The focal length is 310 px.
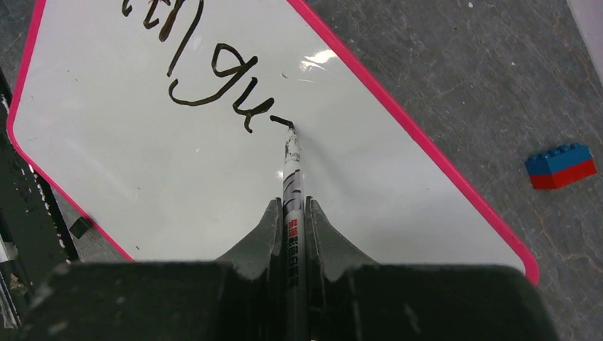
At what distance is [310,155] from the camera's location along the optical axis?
18.1 centimetres

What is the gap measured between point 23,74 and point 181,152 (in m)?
0.159

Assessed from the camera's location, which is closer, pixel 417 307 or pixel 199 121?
pixel 417 307

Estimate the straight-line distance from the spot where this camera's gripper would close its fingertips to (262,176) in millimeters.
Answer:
54

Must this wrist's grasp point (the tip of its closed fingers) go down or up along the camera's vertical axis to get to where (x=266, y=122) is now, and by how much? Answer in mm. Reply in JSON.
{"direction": "up", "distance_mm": 46}

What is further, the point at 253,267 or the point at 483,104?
the point at 483,104

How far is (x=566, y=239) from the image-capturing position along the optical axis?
0.408m

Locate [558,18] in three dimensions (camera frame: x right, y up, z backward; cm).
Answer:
(36.7, 21.7, -43.3)

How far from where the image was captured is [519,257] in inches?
6.67

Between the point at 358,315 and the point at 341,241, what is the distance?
6.3cm

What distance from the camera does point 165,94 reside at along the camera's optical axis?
0.203 m

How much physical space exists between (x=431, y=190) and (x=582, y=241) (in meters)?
0.403

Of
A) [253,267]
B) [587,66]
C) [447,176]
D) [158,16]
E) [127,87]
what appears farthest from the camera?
[587,66]

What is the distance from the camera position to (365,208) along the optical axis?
0.182 m

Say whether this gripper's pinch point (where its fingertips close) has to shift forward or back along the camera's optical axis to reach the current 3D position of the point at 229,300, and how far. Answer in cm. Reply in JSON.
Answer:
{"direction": "back", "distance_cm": 11.5}

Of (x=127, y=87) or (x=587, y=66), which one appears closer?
(x=127, y=87)

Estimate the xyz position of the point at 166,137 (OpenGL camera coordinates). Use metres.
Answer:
(-0.094, 0.024, -0.214)

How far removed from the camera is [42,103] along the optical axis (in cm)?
25.2

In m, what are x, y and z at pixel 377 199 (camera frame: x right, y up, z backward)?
(0.045, -0.016, -0.178)

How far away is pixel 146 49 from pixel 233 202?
0.115 m

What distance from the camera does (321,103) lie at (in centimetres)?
17.0

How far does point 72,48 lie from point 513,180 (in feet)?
1.611

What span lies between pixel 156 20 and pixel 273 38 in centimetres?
7.9

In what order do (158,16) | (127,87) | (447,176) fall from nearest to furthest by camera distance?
(447,176)
(158,16)
(127,87)

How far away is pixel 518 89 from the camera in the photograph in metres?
0.413

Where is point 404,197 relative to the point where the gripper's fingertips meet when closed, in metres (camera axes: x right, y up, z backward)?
(0.061, 0.002, -0.025)

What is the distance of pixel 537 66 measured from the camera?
0.421 metres
